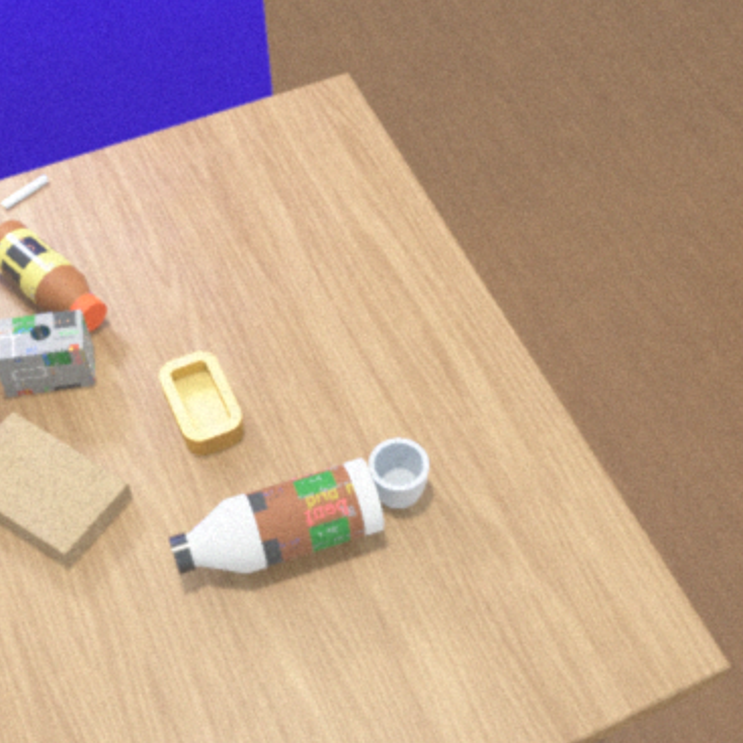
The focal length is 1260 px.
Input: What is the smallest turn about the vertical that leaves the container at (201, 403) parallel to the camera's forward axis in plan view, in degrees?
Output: 24°
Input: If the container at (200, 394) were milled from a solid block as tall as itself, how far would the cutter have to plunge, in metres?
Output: 0.016 m
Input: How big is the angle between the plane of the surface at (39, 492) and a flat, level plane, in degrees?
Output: 0°
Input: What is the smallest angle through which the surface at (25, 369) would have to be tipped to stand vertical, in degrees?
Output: 0°
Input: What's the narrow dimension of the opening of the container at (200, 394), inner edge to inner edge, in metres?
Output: 0.032 m
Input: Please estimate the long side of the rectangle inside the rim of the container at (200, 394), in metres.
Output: 0.066 m
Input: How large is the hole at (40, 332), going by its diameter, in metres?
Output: 0.017 m
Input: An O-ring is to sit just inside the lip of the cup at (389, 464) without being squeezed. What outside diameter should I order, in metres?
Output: 0.040 m
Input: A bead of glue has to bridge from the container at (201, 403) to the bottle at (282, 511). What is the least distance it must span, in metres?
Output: 0.066 m
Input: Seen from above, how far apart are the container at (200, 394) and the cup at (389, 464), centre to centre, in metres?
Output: 0.179 m
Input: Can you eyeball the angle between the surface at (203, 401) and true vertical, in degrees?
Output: 90°
